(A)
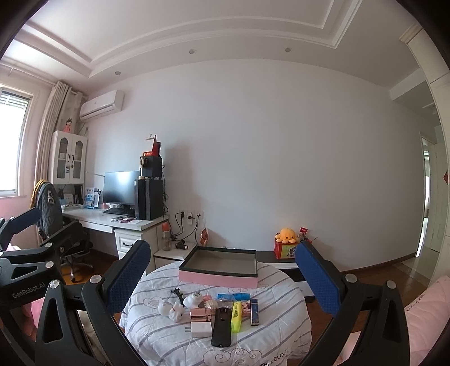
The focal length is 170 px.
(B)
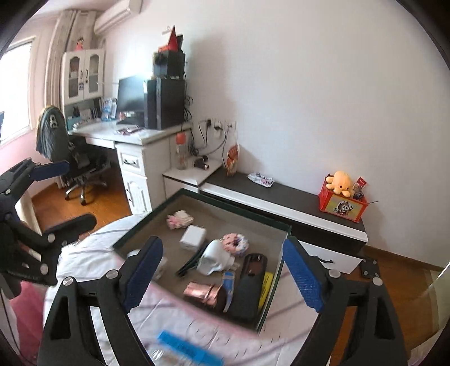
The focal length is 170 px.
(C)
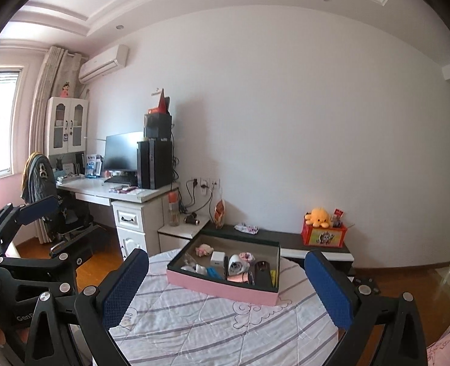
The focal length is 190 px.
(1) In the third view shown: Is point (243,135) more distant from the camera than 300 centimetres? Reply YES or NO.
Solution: NO.
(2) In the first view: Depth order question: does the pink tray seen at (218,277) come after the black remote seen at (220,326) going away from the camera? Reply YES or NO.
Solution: YES.
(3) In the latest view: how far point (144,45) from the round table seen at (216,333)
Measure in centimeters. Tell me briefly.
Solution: Somewhere around 239 centimetres.
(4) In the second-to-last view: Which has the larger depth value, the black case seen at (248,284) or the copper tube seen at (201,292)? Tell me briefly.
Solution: The black case is the farther one.
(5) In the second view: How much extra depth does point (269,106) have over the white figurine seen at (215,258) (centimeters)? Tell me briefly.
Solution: Close to 76 centimetres.
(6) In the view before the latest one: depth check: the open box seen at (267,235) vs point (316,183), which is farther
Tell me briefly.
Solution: I'd go with point (316,183).
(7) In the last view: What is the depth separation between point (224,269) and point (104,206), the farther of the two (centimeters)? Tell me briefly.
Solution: Roughly 151 centimetres.
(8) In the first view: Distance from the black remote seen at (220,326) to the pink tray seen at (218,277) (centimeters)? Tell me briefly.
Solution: My estimate is 22 centimetres.
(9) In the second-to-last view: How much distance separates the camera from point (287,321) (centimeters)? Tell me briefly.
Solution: That's 22 centimetres.
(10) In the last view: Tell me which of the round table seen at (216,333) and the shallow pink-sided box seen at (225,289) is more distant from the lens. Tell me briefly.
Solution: It's the shallow pink-sided box.
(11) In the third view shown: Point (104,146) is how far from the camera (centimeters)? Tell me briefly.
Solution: The depth is 183 centimetres.
